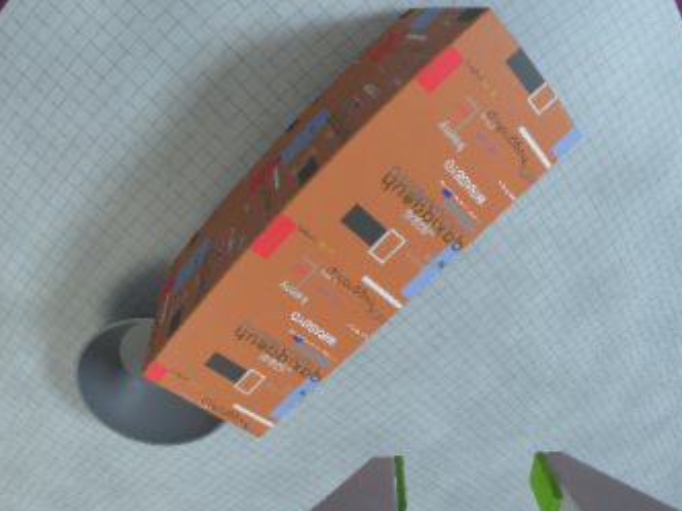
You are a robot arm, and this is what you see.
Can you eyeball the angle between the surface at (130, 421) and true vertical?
29°
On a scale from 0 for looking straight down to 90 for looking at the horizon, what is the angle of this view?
28°
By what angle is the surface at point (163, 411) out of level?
54°
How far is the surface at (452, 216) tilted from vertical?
90°
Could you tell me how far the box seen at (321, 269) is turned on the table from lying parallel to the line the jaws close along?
45°
